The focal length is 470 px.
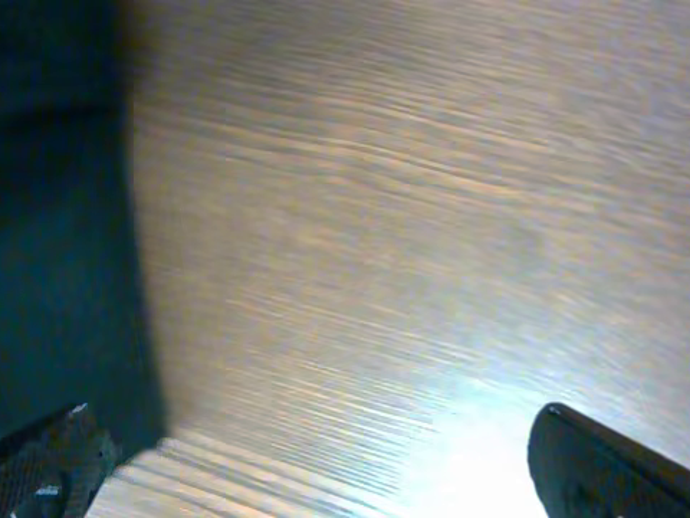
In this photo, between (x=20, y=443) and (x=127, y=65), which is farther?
(x=127, y=65)

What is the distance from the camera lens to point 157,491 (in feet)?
0.743

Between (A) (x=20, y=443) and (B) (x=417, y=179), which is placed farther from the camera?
(B) (x=417, y=179)

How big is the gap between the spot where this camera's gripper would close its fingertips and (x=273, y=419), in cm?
13.7

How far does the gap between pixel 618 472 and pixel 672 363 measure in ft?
0.572

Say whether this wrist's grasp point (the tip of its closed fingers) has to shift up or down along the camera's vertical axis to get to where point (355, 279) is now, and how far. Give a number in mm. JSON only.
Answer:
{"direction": "up", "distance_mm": 25}

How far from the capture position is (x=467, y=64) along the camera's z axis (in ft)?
0.697

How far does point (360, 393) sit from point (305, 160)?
11.2 cm

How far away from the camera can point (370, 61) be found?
214 mm

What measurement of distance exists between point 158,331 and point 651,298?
227 mm

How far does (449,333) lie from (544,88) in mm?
117

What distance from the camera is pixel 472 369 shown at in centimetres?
21.7

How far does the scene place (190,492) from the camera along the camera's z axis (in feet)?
0.740

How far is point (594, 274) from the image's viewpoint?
0.213m

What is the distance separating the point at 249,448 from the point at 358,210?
0.126m

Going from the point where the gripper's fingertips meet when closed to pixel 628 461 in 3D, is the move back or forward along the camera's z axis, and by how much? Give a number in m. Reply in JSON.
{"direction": "back", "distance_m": 0.024}

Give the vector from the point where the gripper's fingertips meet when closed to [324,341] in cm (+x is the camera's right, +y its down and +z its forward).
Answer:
(-0.3, 0.4, 12.5)

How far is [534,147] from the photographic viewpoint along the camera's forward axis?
8.37 inches

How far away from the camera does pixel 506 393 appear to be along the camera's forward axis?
0.217 meters

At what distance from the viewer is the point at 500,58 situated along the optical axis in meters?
0.212

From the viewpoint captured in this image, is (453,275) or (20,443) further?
(453,275)

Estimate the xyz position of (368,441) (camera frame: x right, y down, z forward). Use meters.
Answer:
(0.011, 0.085, 0.220)

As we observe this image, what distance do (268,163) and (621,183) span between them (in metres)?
0.158

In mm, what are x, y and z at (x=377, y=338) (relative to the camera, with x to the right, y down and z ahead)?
(15, 37, 219)

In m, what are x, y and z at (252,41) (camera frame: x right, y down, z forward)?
(-0.044, -0.103, 0.216)
